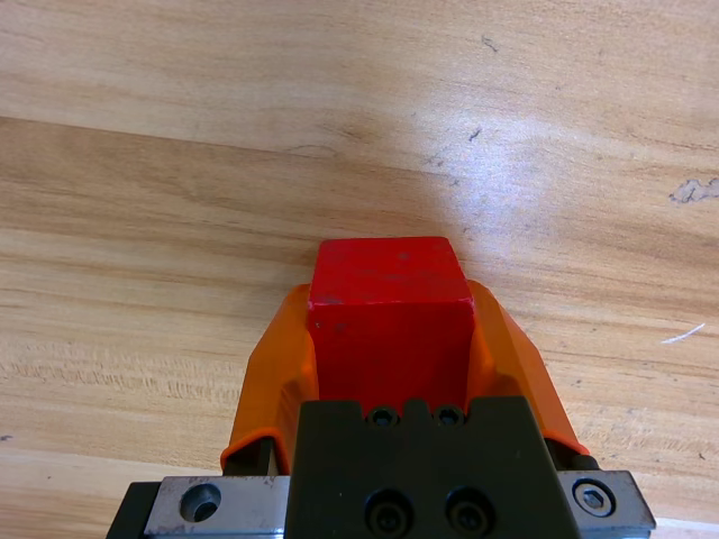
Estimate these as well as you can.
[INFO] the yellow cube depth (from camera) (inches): Not in the image.
[INFO] the spot at <126, 309> camera depth (inches): 6.1
[INFO] depth of the spot at <227, 65> (inches): 4.7
